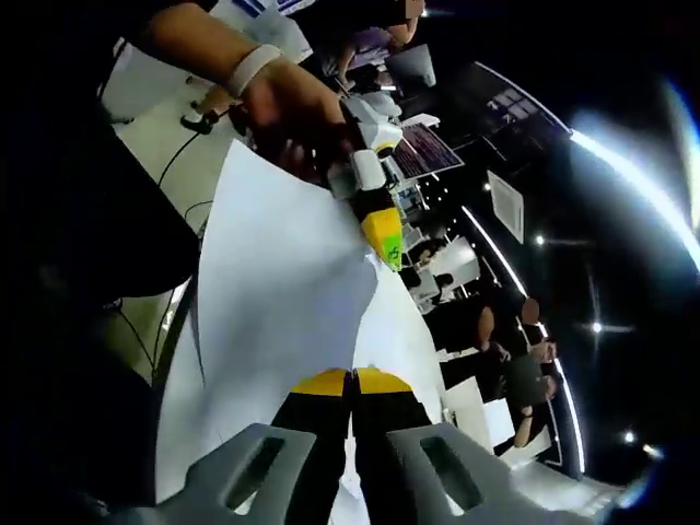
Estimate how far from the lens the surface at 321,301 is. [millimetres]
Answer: Roughly 164 millimeters
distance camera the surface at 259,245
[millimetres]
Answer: Roughly 135 millimeters
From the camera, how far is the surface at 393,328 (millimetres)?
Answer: Roughly 452 millimeters
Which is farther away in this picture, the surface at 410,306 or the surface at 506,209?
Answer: The surface at 506,209
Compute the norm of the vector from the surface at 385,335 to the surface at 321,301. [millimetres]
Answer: Roughly 253 millimeters
